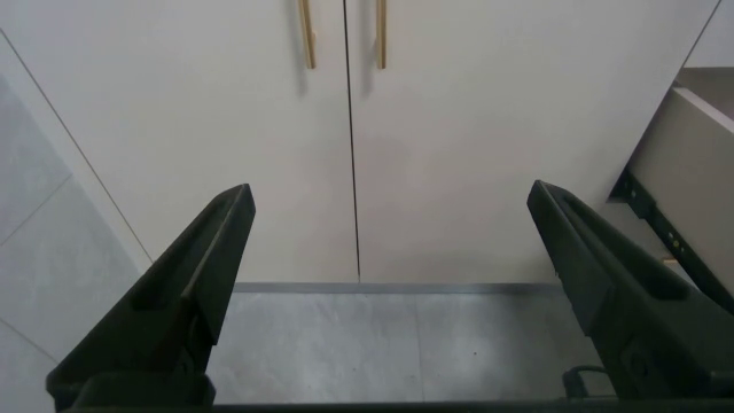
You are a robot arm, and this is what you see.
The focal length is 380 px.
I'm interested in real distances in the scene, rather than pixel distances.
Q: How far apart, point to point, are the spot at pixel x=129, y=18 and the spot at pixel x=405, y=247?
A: 467 millimetres
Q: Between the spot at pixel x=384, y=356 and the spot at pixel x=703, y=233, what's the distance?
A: 534 millimetres
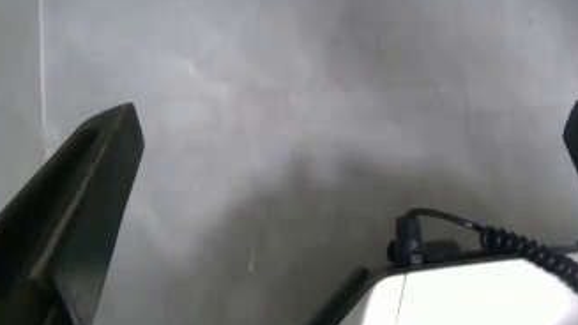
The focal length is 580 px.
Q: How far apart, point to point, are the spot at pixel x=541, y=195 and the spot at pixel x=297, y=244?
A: 352 millimetres
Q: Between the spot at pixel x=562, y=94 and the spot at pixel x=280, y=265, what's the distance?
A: 465 millimetres
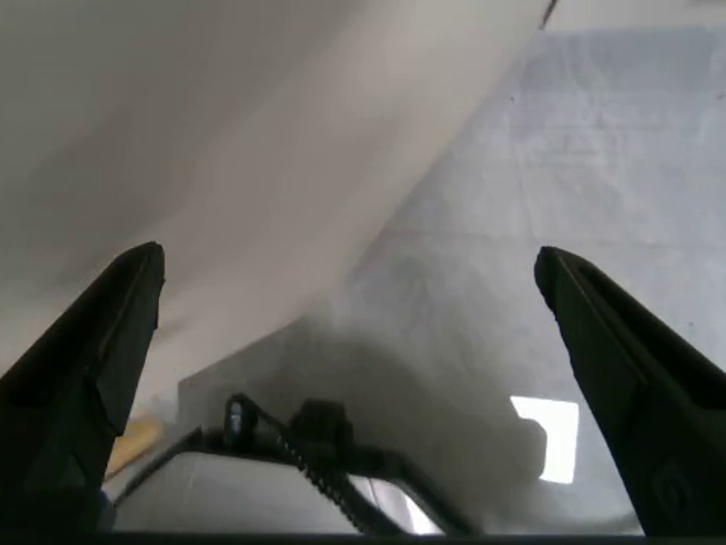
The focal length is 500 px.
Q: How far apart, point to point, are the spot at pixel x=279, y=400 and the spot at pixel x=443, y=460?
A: 262 millimetres
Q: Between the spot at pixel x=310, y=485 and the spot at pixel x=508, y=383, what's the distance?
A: 341 millimetres
